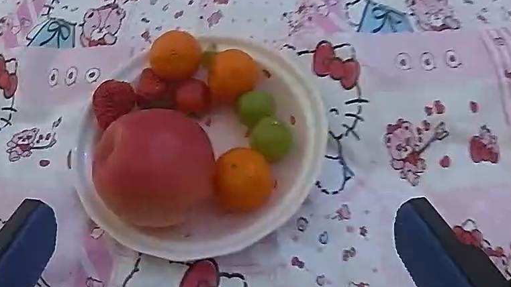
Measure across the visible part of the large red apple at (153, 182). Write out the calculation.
Actual span ≈ 7.9 cm
Edges: (153, 108), (153, 227)
Apparent span = 227 - 108 = 119 px
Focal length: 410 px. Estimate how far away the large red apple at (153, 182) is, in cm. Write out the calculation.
Depth = focal length · actual span / apparent span = 410 · 7.9 / 119 = 27.2 cm
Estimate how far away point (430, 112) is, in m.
0.293
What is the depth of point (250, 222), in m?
0.269
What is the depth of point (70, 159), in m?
0.328
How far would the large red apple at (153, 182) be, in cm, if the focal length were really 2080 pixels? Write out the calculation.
Depth = focal length · actual span / apparent span = 2080 · 7.9 / 119 = 138.1 cm
